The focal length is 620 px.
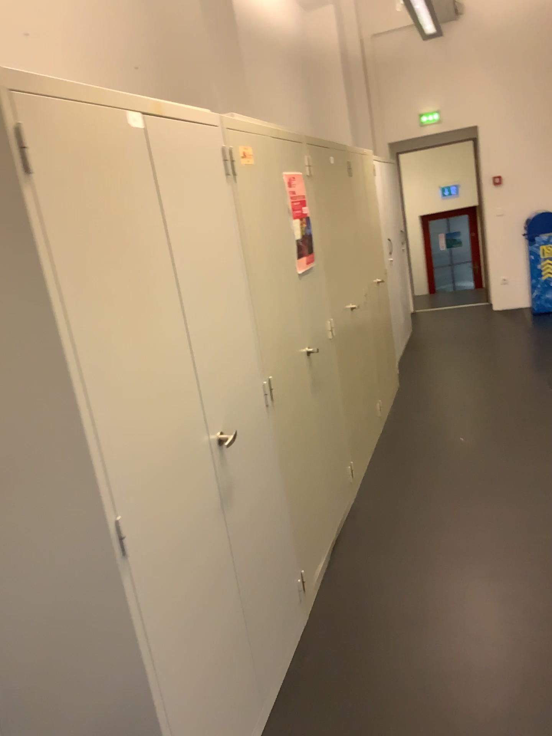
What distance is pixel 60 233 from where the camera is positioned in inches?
47.7

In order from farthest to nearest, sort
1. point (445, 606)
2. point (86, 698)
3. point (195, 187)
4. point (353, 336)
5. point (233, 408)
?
point (353, 336)
point (445, 606)
point (233, 408)
point (195, 187)
point (86, 698)

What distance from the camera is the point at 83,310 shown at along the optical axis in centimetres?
127

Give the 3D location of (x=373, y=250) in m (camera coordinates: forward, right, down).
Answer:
(4.98, 0.80, -0.89)

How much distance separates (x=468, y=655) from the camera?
2.09m

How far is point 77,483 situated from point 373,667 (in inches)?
54.7

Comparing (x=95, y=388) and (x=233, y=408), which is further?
(x=233, y=408)

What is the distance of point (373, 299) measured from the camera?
14.9ft

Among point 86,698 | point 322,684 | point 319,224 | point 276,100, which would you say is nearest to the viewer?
point 86,698

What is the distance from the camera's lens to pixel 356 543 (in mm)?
2891

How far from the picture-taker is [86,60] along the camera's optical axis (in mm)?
2748

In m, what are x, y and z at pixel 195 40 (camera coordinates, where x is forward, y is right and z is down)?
(3.39, -0.44, -1.76)

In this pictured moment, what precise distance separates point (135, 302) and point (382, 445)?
282 centimetres

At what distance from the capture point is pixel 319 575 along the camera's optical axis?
2.66 meters

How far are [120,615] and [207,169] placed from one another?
1.28 meters

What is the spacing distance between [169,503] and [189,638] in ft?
1.17

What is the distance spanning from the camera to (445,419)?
420 cm

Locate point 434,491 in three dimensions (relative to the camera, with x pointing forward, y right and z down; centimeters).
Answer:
(324, 84, 69)

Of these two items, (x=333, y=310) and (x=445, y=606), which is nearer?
(x=445, y=606)

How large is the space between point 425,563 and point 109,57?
8.93 ft

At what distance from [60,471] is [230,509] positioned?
0.72m

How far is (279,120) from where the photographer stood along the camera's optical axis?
4.47 metres
